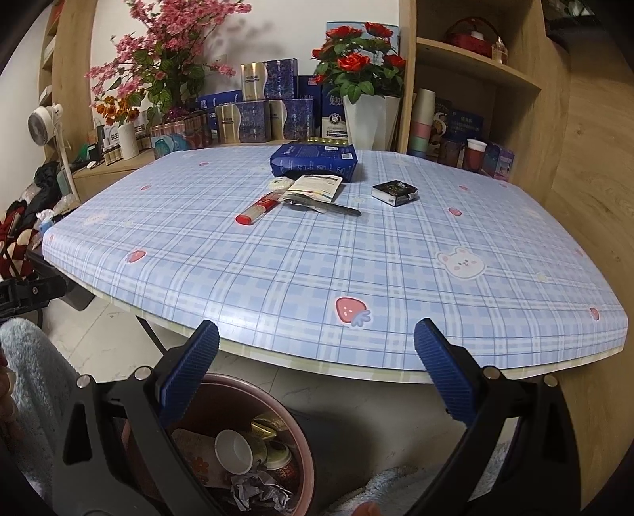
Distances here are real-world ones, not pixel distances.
Pixel (422, 205) and pixel (463, 182): distance? Tell me briefly. 23.4 cm or so.
Which is more close to camera, pixel (442, 126) or pixel (203, 219)? Answer in a sentence. It's pixel (203, 219).
distance camera pixel (463, 182)
Tell me briefly. Around 47.8 cm.
